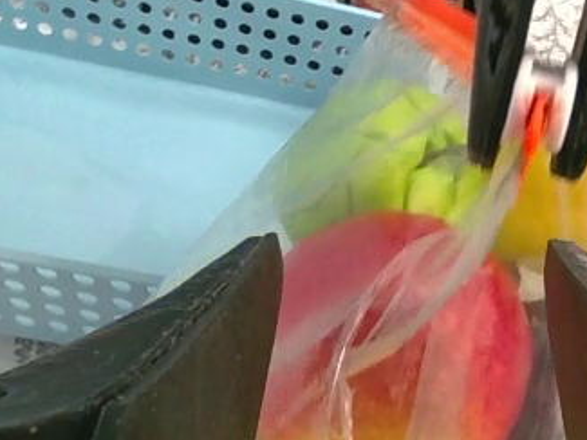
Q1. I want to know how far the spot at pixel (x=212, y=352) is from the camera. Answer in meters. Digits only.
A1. 0.107

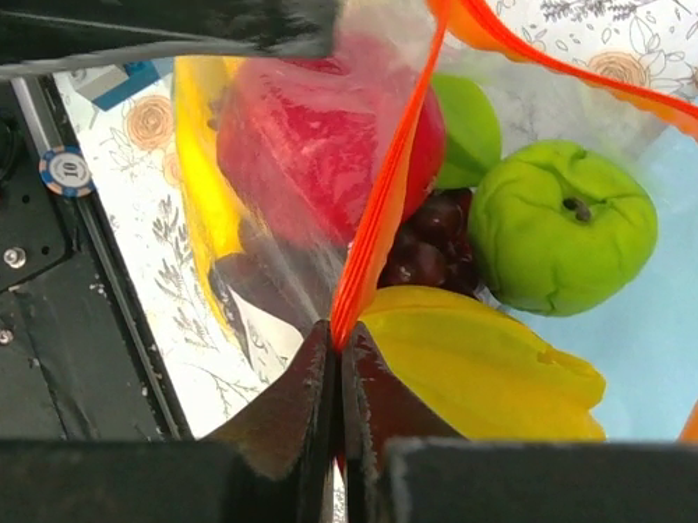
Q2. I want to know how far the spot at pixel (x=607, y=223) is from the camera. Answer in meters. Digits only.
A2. 0.215

